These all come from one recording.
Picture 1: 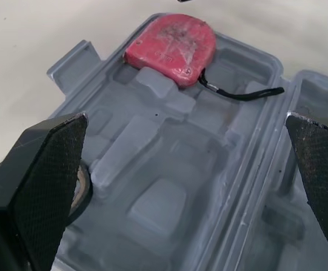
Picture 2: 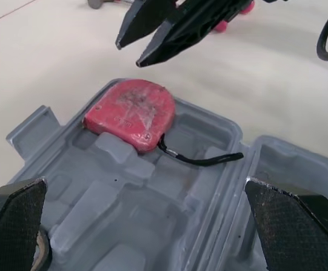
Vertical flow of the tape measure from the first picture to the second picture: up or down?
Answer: Down.
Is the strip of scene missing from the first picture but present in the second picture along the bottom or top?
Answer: Top.
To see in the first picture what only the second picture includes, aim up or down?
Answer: Up.
